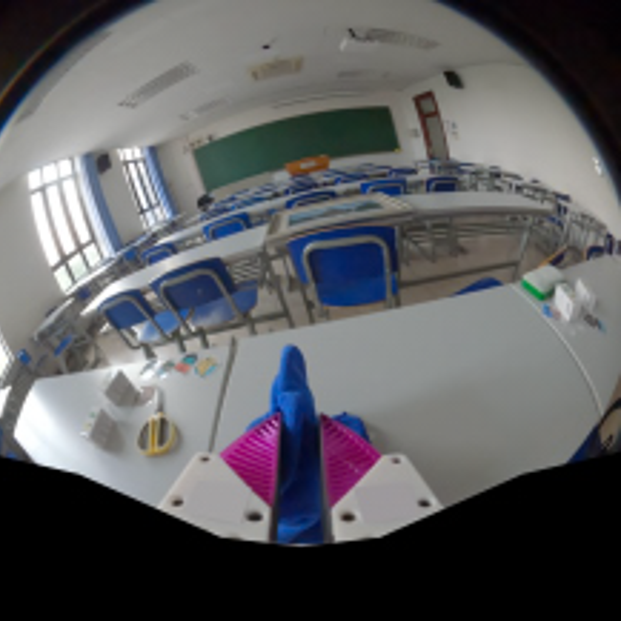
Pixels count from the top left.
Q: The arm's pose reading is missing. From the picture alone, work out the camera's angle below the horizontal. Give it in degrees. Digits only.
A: 34
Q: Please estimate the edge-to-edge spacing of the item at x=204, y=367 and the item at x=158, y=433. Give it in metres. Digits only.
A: 0.08
